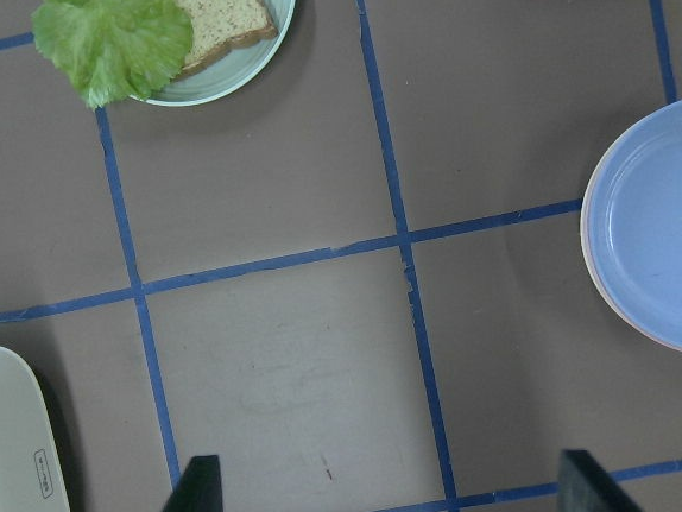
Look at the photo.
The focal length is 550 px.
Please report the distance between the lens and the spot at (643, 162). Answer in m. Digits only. 0.456
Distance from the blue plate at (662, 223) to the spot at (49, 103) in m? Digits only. 0.542
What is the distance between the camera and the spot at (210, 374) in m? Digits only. 0.493
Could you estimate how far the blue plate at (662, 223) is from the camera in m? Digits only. 0.460
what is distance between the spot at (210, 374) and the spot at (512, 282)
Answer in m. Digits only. 0.279
